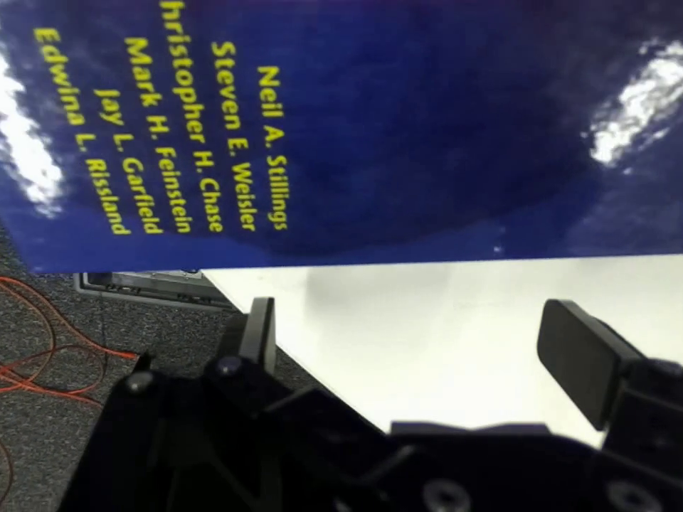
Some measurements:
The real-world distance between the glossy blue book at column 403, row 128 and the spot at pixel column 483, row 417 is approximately 5.9 inches.
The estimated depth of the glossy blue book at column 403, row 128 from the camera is 4.2 inches.
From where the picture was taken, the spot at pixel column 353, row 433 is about 3.4 inches away.
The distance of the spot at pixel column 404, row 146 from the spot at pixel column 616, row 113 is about 1.8 inches.
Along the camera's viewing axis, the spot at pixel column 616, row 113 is 4.3 inches out.
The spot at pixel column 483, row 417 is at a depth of 8.4 inches.
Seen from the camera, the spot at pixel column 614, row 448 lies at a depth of 3.3 inches.
